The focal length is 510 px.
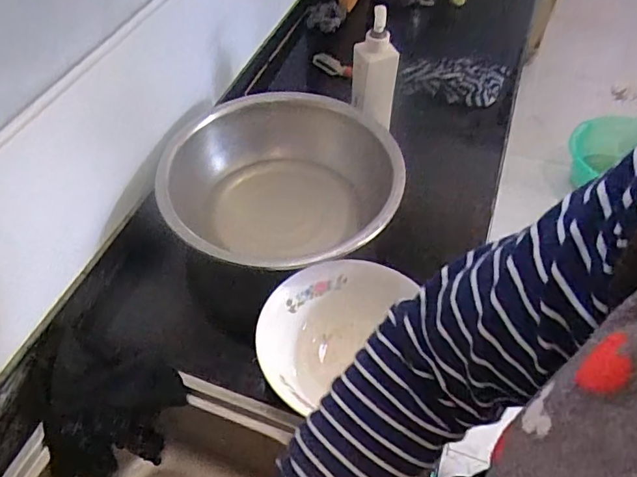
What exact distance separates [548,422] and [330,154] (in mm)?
664

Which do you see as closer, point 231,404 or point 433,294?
point 433,294

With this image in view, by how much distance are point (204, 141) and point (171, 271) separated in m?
0.215

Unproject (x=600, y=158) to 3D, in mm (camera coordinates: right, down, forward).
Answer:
(1076, -306, 2072)

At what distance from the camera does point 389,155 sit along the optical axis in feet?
2.657

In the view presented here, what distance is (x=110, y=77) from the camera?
1012 mm

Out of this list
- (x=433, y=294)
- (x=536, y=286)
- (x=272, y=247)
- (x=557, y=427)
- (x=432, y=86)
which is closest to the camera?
(x=557, y=427)

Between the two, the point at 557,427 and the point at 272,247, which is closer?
the point at 557,427

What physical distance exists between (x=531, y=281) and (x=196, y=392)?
0.482m

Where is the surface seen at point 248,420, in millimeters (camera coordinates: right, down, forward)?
(-86, 224, 626)

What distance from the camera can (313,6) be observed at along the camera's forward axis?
1.212 meters

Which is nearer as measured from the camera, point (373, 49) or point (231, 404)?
point (231, 404)

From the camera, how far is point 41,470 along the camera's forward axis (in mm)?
578

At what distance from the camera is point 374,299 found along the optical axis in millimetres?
714

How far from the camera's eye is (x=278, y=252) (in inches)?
31.53

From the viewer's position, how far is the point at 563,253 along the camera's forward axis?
0.836 feet

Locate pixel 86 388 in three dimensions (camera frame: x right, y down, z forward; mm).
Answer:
(-282, 183, 600)

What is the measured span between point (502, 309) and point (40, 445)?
56.7 cm

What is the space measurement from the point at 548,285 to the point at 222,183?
0.618 m

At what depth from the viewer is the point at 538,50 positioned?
2.419 meters

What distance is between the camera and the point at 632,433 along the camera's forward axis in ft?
0.633

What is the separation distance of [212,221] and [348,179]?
24.2cm

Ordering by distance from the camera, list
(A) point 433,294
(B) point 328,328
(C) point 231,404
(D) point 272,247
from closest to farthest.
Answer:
1. (A) point 433,294
2. (C) point 231,404
3. (B) point 328,328
4. (D) point 272,247
